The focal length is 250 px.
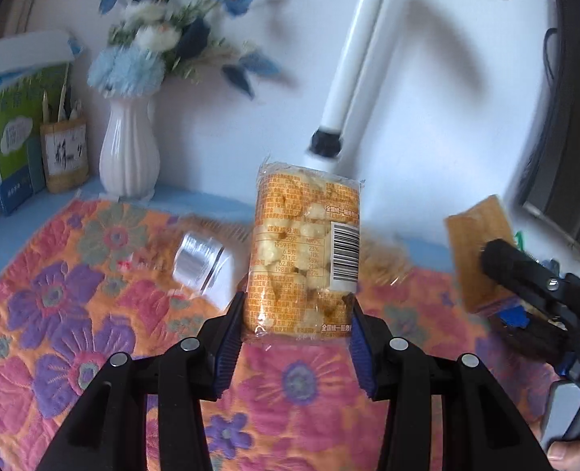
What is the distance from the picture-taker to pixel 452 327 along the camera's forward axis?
9.33 inches

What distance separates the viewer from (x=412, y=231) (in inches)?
15.78

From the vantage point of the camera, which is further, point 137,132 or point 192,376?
point 137,132

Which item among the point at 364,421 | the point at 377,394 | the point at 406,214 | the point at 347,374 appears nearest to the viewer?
the point at 377,394

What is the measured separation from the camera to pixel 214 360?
6.8 centimetres

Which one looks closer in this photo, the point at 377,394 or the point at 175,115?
the point at 377,394

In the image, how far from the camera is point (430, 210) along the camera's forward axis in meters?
0.376

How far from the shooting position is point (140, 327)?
0.567ft

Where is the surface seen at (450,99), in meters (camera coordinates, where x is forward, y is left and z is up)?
(0.267, -0.232, 0.198)

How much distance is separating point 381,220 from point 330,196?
313 mm

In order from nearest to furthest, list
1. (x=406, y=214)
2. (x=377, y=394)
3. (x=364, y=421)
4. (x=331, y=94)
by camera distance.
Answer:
(x=377, y=394) < (x=364, y=421) < (x=331, y=94) < (x=406, y=214)

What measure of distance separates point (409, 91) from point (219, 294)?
0.338 meters

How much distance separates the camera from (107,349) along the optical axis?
14.6 cm

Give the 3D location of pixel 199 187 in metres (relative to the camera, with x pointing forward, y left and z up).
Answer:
(0.381, 0.146, 0.078)

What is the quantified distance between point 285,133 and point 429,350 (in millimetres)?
323

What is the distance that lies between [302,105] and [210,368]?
32.1 cm

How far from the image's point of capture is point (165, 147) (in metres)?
0.341

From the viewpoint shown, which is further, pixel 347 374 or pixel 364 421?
pixel 347 374

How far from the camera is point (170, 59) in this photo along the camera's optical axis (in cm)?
20.6

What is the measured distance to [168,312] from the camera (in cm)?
19.3

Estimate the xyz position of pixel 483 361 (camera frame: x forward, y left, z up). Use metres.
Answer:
(0.199, -0.228, -0.149)

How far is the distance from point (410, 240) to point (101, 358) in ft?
1.438

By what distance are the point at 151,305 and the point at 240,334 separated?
5.59 inches
